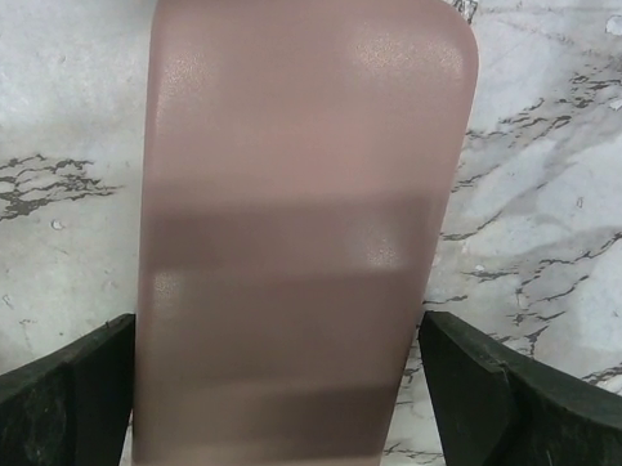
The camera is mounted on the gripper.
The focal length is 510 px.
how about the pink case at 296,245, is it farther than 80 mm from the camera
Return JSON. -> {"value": true}
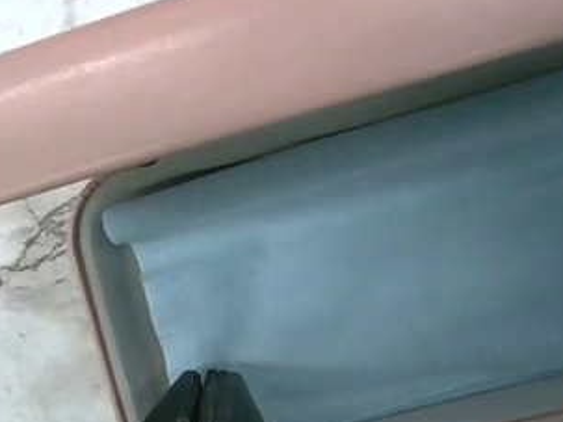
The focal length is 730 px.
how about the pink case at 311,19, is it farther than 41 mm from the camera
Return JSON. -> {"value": true}
